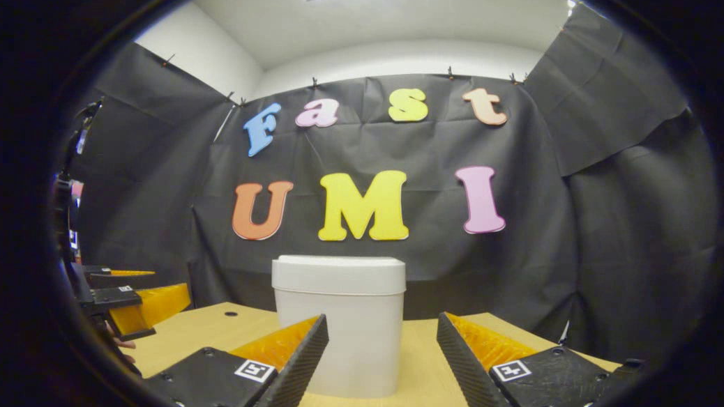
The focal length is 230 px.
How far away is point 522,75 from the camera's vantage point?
873 millimetres

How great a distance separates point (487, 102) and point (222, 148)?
1.457m

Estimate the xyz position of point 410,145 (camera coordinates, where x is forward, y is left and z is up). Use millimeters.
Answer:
(906, -200, 285)

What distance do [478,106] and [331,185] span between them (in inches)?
31.27

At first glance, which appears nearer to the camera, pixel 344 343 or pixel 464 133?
pixel 344 343

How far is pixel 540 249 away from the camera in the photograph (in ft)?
2.071

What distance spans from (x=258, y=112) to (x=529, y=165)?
58.52 inches

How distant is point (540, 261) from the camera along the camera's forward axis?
0.620 metres

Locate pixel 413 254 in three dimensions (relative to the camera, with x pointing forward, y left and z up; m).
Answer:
(0.761, -0.182, -0.204)

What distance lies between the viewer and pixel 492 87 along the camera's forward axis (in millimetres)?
876

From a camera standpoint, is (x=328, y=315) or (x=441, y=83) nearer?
(x=328, y=315)

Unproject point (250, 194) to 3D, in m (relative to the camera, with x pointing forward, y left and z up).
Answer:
(0.971, 0.532, 0.057)

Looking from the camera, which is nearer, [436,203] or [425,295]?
[425,295]

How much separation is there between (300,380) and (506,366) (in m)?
0.102

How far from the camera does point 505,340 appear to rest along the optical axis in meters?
0.084

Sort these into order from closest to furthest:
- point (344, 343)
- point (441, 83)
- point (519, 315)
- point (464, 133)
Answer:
point (344, 343)
point (519, 315)
point (464, 133)
point (441, 83)

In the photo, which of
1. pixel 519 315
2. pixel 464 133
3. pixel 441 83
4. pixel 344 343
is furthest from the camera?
pixel 441 83

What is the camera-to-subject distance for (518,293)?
624 millimetres

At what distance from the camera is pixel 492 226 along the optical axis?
2.330ft

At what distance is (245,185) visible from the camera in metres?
0.995

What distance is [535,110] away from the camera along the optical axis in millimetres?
748

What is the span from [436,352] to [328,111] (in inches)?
47.77

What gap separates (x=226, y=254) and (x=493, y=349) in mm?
1096
